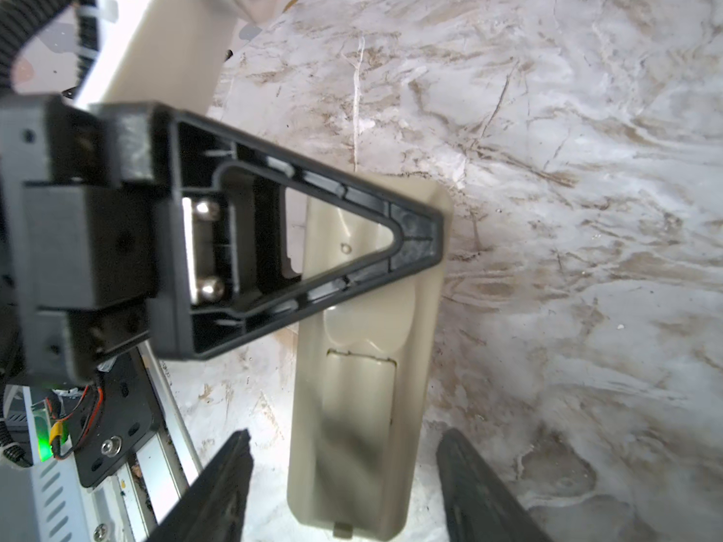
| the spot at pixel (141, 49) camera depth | 91 millimetres |
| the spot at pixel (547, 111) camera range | 282 millimetres |
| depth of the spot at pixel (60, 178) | 70 millimetres |
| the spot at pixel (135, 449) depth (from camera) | 248 millimetres |
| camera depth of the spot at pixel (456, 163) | 283 millimetres |
